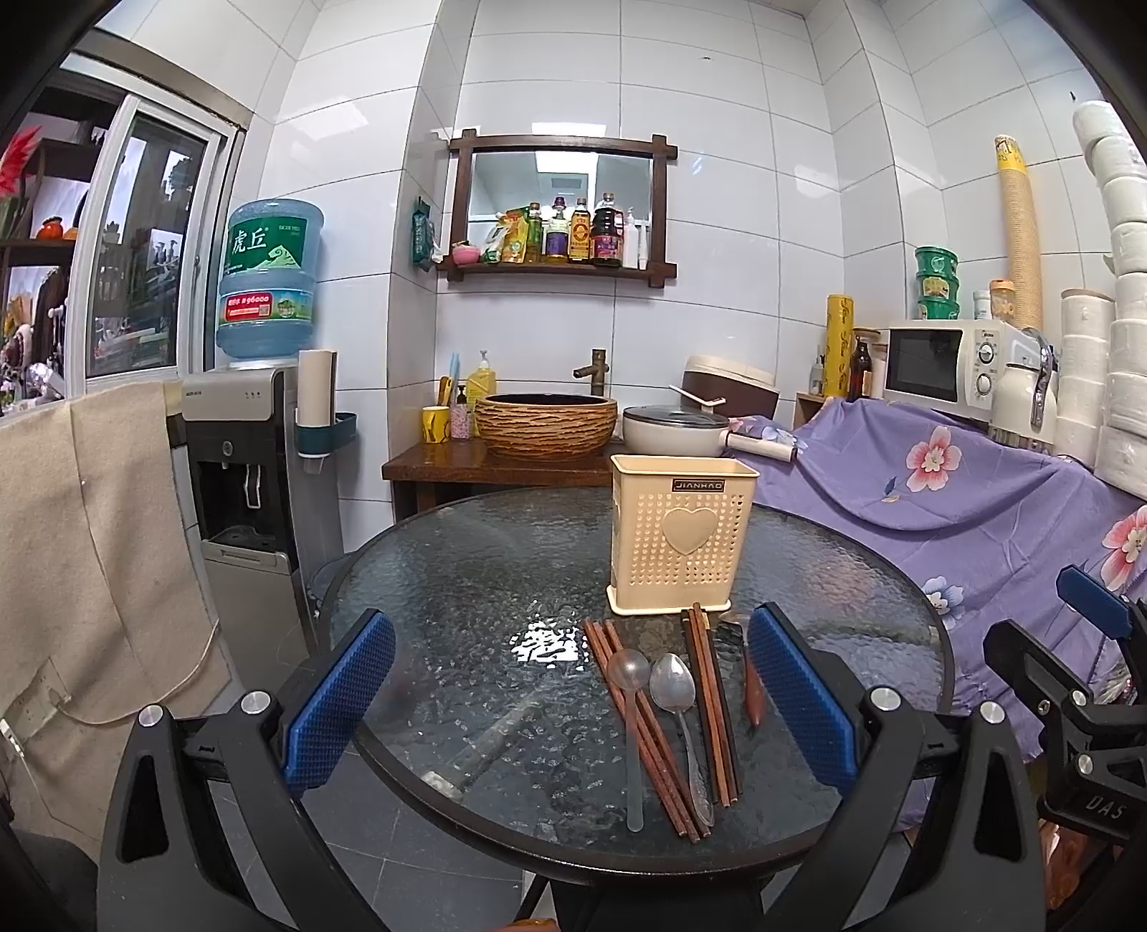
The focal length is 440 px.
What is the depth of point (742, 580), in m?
0.523
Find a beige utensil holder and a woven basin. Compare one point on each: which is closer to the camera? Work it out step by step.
Beige utensil holder: pixel (679, 509), depth: about 41.1 cm
Woven basin: pixel (515, 425), depth: about 104.4 cm
Depths: 41.1 < 104.4
Closer to the camera: beige utensil holder
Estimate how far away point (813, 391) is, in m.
1.408
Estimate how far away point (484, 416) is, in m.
1.093
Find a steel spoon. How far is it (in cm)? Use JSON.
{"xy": [671, 684], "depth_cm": 31.7}
